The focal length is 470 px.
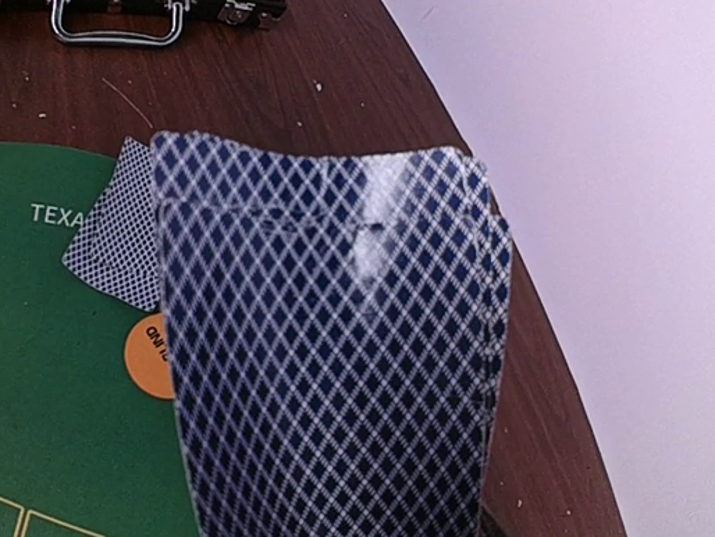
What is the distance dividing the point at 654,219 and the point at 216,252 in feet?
1.467

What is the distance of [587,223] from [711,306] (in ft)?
0.504

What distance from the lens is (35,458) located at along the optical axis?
18.5 centimetres

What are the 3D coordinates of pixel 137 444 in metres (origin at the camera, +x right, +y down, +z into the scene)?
(-0.116, 0.093, 0.219)

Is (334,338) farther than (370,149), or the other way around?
(370,149)

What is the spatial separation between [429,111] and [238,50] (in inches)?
8.69

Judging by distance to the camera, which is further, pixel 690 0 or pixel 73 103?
pixel 690 0

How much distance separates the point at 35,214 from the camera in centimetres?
22.5

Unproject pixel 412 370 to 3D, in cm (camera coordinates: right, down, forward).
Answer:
(0.8, 1.6, 7.1)

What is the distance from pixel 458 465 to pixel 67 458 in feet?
0.702

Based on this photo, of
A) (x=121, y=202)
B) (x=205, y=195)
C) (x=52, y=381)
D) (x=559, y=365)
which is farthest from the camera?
(x=559, y=365)

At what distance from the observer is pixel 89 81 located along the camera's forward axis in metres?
0.274

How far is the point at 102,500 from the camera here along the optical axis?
197mm

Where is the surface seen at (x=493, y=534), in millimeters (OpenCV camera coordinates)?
(24, 48, 73)

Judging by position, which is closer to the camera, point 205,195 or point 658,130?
point 205,195

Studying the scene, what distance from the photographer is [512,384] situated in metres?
0.412

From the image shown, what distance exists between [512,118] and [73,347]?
0.455 m

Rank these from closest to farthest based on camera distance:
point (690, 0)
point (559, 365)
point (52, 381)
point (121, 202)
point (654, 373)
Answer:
point (52, 381)
point (121, 202)
point (690, 0)
point (654, 373)
point (559, 365)

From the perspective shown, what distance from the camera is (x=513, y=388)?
411 mm

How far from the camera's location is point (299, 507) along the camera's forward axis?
0.067 metres

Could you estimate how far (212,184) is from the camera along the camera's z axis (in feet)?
0.211

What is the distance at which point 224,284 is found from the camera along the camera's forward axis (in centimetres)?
6.4

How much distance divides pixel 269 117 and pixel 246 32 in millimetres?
97
